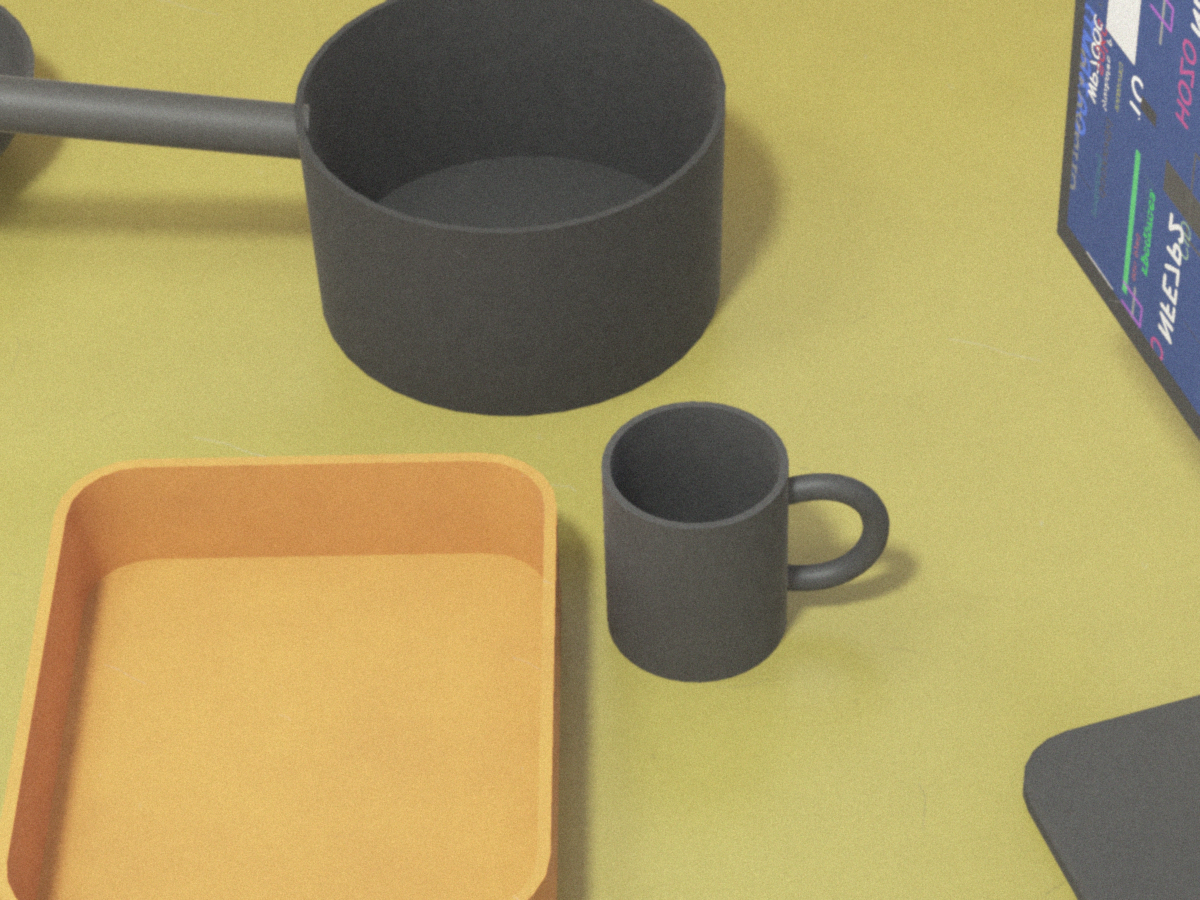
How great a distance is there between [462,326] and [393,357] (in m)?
0.042

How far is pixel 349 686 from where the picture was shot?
1.228 m

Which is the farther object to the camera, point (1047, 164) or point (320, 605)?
point (1047, 164)

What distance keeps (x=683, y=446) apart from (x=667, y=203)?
0.110 metres

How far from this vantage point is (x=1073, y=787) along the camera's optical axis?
117.4 cm

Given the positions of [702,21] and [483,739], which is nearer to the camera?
[483,739]

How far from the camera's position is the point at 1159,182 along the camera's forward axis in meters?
1.142

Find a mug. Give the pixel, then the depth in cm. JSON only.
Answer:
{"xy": [720, 569], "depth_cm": 119.1}

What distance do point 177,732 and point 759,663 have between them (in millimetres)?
211

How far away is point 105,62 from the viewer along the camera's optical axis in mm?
1519

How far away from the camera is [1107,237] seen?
1.199 m

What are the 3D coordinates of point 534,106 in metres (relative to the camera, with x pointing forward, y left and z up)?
(1.436, 0.028, 0.145)

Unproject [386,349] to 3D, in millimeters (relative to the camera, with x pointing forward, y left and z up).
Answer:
(1336, 84, 40)

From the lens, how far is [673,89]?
1.391m

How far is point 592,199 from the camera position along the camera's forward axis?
4.692ft

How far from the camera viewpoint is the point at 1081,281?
4.554ft

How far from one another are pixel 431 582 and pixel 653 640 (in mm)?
96
